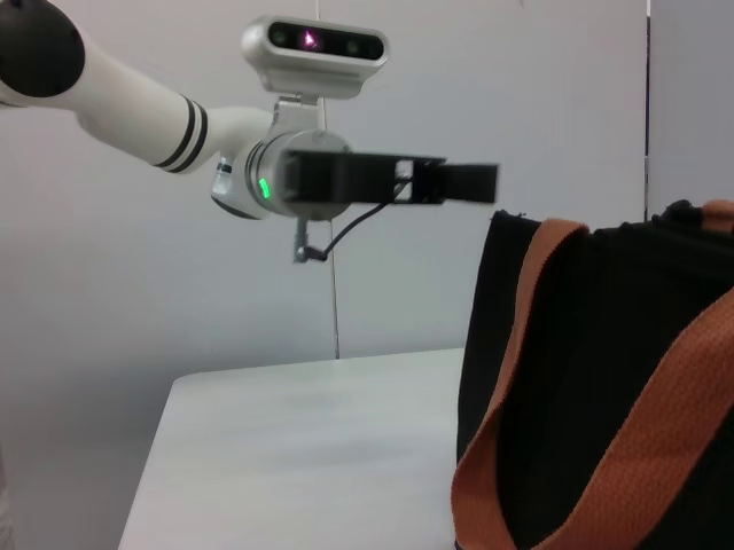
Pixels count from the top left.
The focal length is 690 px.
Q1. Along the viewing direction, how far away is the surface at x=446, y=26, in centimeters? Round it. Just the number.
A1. 84

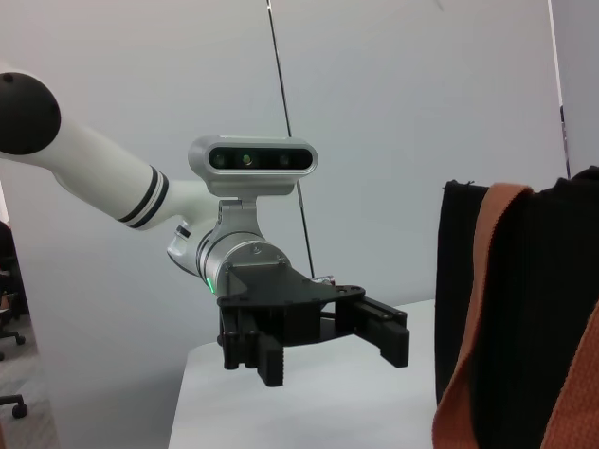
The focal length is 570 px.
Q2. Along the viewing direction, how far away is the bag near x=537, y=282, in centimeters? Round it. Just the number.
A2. 30

